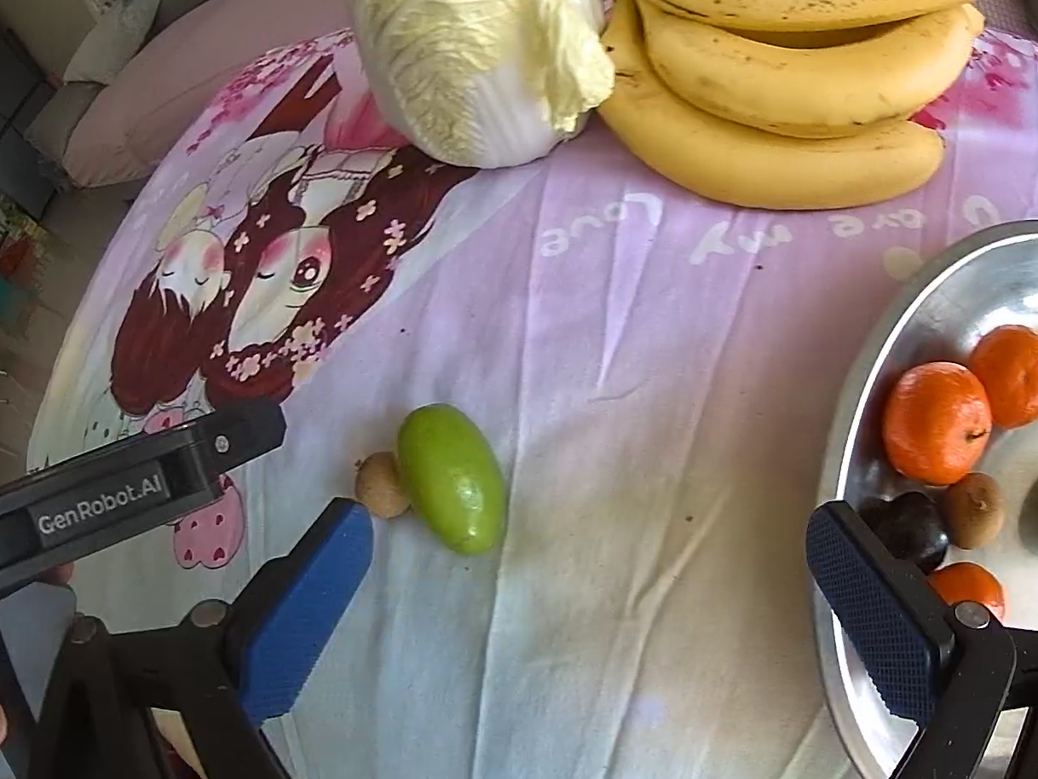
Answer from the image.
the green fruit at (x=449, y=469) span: 2.2 in
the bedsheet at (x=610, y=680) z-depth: 5.9 in
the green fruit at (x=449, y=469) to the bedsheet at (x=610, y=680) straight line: 3.5 in
